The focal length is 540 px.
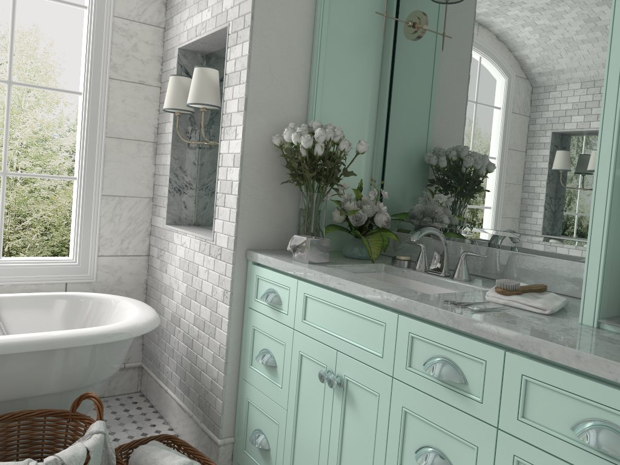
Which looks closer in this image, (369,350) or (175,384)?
(369,350)

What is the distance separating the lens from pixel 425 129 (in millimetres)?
2664

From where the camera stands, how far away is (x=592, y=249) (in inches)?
60.2

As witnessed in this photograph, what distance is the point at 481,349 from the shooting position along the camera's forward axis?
1488 millimetres

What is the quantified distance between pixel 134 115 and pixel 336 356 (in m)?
2.21

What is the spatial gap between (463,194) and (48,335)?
191 centimetres

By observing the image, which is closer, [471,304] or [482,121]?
[471,304]

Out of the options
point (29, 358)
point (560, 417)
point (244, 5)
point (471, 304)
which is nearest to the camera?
point (560, 417)

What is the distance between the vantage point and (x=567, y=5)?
208 centimetres

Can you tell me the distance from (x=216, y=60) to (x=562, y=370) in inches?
104

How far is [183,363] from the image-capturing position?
119 inches

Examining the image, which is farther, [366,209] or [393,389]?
[366,209]

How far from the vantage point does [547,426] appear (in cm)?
133

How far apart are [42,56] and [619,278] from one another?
8.06 meters

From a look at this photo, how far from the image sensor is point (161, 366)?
3.29 meters

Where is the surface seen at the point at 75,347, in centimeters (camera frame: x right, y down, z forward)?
(-103, 61, 236)

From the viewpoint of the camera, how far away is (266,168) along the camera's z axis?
2.64 meters

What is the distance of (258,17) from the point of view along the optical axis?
2551 millimetres

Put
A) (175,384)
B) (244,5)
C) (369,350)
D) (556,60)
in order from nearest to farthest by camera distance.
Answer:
(369,350), (556,60), (244,5), (175,384)

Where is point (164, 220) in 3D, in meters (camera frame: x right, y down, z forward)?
(-0.91, 0.06, 3.37)

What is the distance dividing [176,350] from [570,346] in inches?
92.6

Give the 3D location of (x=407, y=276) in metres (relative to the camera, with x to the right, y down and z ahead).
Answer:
(0.44, 0.30, 2.39)

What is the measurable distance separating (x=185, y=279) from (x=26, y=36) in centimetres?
622
